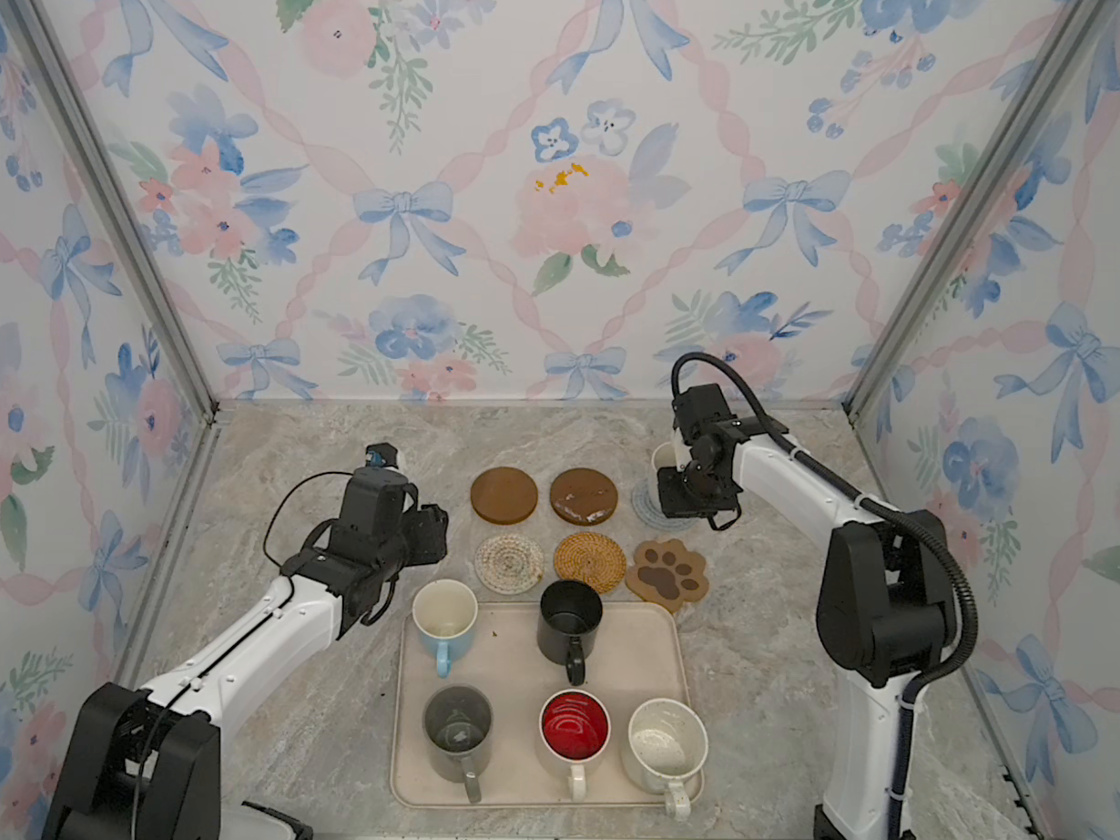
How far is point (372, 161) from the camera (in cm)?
93.4
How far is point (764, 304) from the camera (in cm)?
110.9
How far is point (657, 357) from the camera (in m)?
1.194
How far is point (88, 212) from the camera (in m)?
0.920
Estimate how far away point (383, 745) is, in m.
0.854
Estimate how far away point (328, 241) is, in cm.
102.0
